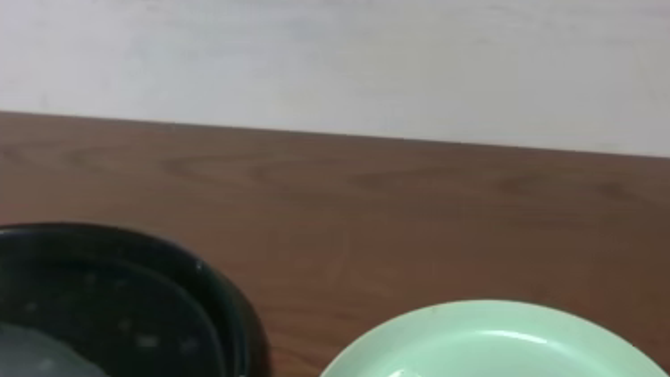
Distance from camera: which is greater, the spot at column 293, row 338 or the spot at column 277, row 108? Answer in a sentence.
I think the spot at column 277, row 108.
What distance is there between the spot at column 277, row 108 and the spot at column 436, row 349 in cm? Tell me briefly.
~39.2 centimeters
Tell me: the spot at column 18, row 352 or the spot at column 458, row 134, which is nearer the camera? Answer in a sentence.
The spot at column 18, row 352 is nearer.
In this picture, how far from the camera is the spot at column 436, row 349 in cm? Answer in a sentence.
Its depth is about 32.8 centimeters.
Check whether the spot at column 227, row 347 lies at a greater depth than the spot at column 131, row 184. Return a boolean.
False
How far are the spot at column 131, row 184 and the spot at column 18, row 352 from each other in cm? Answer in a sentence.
My estimate is 22.5 centimeters.
